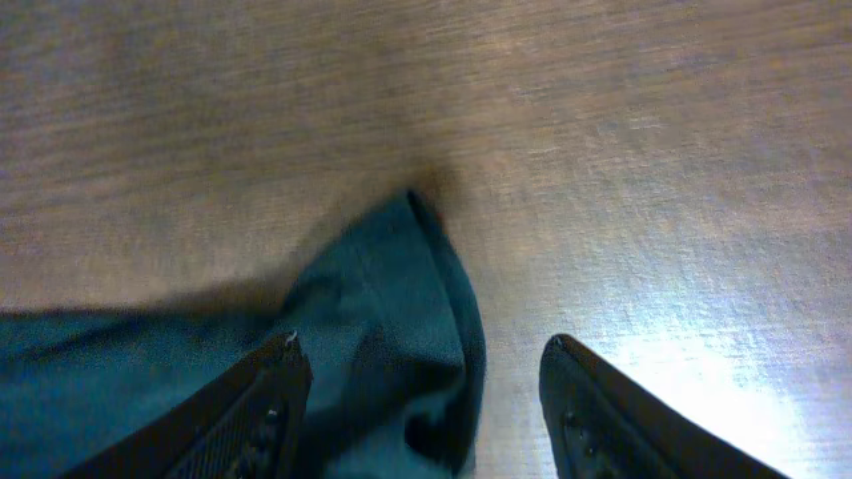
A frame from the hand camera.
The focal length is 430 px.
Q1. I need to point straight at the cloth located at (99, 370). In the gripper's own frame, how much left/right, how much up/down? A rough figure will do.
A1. left 122 mm, down 41 mm

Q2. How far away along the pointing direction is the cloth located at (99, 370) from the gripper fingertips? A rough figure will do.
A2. 53 mm

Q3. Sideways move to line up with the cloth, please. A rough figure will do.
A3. left 122 mm

